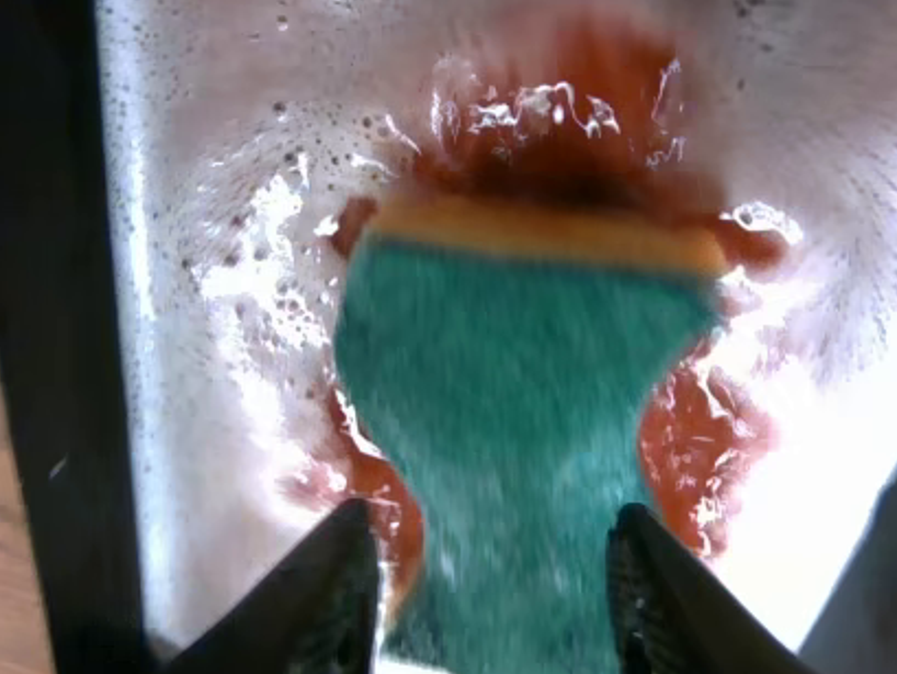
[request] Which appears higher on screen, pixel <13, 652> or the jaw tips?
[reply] the jaw tips
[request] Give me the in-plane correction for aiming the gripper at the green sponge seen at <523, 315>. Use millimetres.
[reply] 6 to the right, then 13 up
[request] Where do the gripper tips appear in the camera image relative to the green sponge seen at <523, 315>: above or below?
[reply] below
